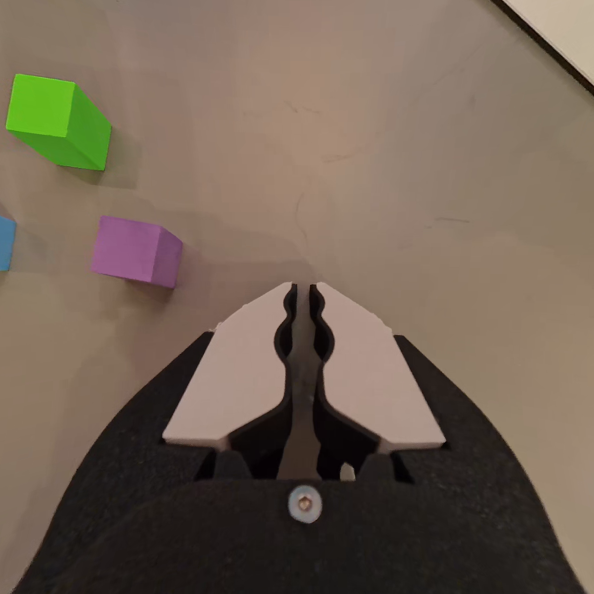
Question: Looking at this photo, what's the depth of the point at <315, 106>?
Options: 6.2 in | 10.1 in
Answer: 6.2 in

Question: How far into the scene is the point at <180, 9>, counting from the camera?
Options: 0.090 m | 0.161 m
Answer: 0.161 m

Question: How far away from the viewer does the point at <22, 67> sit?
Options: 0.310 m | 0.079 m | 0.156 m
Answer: 0.156 m

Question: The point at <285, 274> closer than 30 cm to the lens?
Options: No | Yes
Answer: Yes

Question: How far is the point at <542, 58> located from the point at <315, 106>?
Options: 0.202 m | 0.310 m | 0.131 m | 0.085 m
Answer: 0.131 m

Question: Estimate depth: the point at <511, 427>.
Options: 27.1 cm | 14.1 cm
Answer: 14.1 cm

